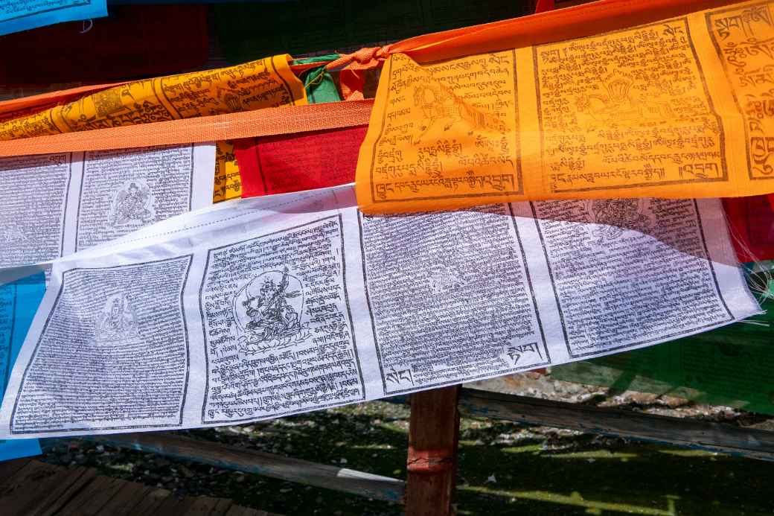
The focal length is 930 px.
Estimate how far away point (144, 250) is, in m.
1.669
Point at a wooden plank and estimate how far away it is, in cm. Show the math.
Pixel: (260, 464)
Endpoints: (89, 436), (403, 492)
Size in pixels = sqrt((403 - 89)**2 + (492 - 436)**2) = 319 px
Real size ~ 70.0 cm
Distance = focal length * real size / size in pixels = 930 * 70.0 / 319 = 204.1 cm
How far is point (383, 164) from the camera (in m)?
1.496
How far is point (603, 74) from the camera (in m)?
1.448
